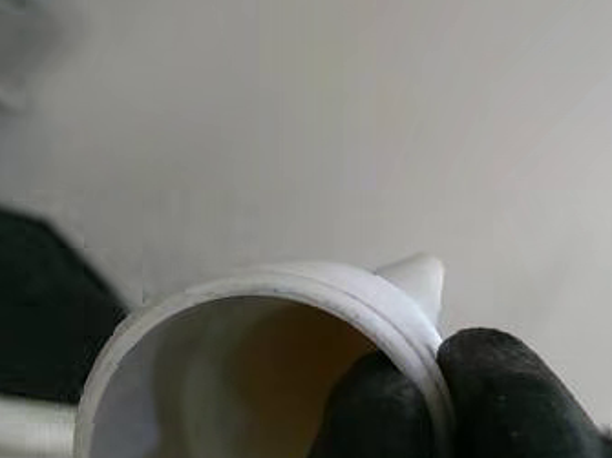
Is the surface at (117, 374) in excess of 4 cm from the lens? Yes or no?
Yes.
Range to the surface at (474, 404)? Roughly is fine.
8 cm.
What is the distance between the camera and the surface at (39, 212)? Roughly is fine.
100 cm.
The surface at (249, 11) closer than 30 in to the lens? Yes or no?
No.
